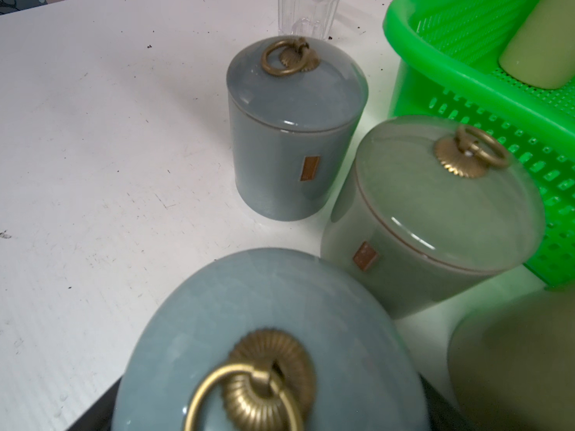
Estimate the camera's range to point (492, 38). (in millimetres) -> Somewhere near 317 mm.
I'd like the distance from the camera to point (25, 344). (in millimetres) -> About 134 mm from the camera.
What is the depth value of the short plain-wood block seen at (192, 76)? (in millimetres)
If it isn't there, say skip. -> skip
Where in the image do you see a blue canister, and how far from the camera (in millimetres)? If it isn't there, say skip. -> (258, 329), 64 mm
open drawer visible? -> No.
